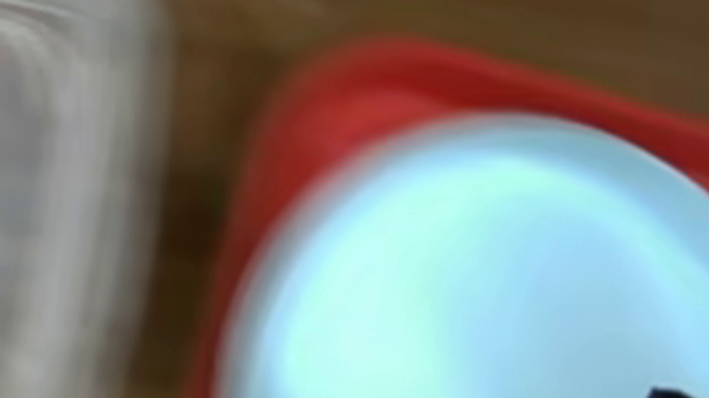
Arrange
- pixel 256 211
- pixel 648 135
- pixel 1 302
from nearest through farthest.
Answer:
1. pixel 1 302
2. pixel 256 211
3. pixel 648 135

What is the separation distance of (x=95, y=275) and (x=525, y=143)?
0.143 m

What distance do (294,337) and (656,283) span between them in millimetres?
122

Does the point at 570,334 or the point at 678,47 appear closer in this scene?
the point at 570,334

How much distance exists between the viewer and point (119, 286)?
0.887ft

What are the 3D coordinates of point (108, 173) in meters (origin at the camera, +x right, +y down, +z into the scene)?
(-0.078, -0.008, 0.271)

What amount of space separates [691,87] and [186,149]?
182 millimetres

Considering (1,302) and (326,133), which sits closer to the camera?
(1,302)

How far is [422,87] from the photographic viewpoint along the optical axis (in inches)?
11.70

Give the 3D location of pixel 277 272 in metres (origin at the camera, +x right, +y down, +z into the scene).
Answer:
(-0.025, 0.023, 0.277)

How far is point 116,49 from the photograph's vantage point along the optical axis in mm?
275

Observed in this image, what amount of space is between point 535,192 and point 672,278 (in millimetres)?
53

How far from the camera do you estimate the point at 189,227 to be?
27.9 centimetres

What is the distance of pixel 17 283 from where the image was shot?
260 millimetres

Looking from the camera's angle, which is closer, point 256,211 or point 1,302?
point 1,302

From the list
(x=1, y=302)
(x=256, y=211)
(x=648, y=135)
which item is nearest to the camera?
(x=1, y=302)

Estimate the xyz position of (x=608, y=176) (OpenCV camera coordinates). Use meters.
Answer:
(0.081, -0.008, 0.298)

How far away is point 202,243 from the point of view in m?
0.279

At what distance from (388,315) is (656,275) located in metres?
0.091

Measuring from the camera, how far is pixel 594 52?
0.323 m

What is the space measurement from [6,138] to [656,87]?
0.740 feet

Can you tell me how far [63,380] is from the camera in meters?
0.260

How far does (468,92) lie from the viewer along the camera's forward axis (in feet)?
0.980
